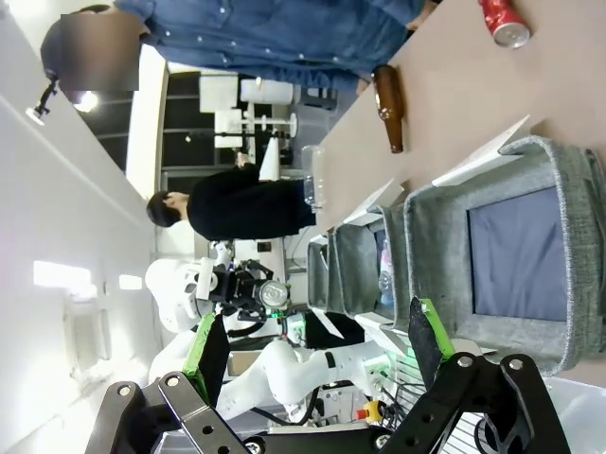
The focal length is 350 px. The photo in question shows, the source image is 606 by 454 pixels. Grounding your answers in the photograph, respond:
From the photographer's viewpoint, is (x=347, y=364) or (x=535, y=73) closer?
(x=535, y=73)

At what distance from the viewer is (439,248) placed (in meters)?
0.486

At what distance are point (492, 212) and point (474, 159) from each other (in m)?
0.130

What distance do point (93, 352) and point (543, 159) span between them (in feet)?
11.247

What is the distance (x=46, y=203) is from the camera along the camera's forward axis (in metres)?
2.245

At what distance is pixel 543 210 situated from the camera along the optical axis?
33.0 cm

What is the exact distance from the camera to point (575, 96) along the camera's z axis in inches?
10.45

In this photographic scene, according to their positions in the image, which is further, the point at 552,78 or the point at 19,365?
the point at 19,365

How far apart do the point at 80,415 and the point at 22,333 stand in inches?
37.22

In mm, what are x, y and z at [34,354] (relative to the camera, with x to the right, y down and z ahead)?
(-1825, 812, 1802)

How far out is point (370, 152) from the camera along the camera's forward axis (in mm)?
804

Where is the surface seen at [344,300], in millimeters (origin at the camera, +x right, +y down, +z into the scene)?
(106, 142, 766)

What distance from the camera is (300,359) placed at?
3.410ft

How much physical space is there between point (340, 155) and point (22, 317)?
2.266m

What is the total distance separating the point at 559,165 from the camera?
215 millimetres

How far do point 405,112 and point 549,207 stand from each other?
384mm

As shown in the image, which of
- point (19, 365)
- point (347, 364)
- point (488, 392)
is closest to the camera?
point (488, 392)

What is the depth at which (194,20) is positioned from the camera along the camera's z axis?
2.077ft

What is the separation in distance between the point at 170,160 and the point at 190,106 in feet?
3.151

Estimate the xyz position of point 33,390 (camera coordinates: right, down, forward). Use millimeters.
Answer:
(-1792, 1039, 1678)

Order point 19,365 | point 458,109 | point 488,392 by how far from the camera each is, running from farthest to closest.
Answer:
point 19,365
point 458,109
point 488,392

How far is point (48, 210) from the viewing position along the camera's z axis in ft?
7.461
